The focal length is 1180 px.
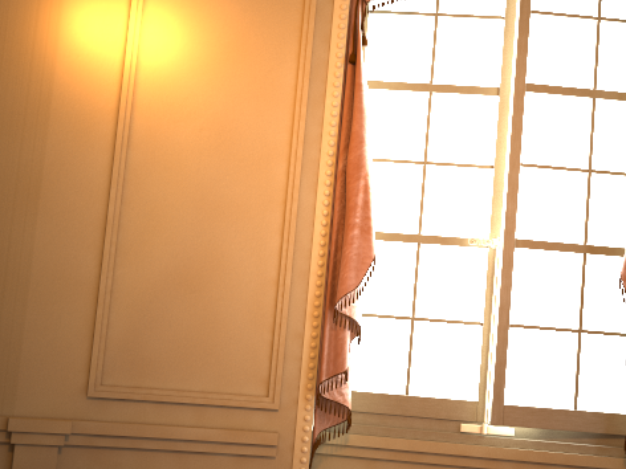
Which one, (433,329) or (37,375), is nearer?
(37,375)

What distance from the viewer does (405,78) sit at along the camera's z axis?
4.79m

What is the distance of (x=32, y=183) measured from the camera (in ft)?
14.2

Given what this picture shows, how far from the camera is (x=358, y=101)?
14.6 ft

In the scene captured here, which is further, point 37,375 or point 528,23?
point 528,23

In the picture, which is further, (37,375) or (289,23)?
(289,23)

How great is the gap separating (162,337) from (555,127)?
5.63ft

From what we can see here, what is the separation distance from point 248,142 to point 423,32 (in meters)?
0.89

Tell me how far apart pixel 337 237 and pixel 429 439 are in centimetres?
88

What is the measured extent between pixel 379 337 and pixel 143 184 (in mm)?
1108

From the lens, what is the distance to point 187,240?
4.46 metres

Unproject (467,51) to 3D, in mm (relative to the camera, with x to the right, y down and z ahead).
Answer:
(632, -752, 4763)

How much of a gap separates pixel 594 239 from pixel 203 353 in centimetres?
157

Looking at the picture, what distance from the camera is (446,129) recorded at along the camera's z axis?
4.74 metres

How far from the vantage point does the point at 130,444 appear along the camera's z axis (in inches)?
171

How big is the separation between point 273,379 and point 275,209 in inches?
25.2

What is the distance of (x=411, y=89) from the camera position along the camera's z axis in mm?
4774

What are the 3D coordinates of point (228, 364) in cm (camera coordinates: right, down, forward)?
(-31, 49, 444)

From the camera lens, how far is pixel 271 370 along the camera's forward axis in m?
4.44

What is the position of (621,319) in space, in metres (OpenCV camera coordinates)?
(1.20, 0.33, 4.51)

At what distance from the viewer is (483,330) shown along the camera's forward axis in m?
4.61
